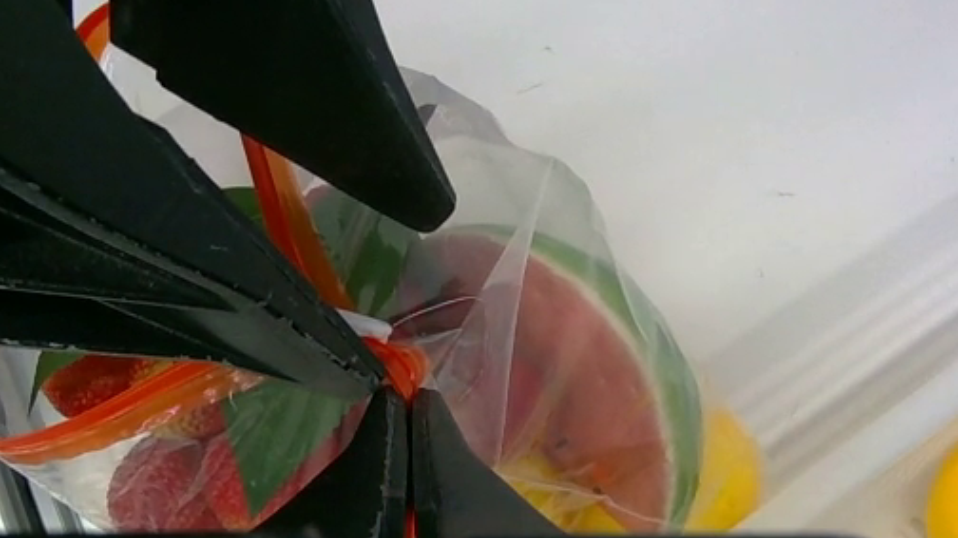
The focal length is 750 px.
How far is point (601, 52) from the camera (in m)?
0.446
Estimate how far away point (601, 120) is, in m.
0.428
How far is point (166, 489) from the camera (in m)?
0.188
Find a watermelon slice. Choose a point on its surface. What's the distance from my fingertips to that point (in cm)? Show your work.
Where the fingertips would meet: pixel (409, 405), depth: about 14.9 cm
Watermelon slice: pixel (590, 390), depth: about 20.6 cm
Forward = object depth - fingertip depth = 20.6 - 14.9 = 5.7 cm
Right of the fingertips: about 4.9 cm
Down from the fingertips: about 0.3 cm
Distance = sqrt(forward^2 + right^2 + down^2) = sqrt(5.7^2 + 4.9^2 + 0.3^2) = 7.5 cm
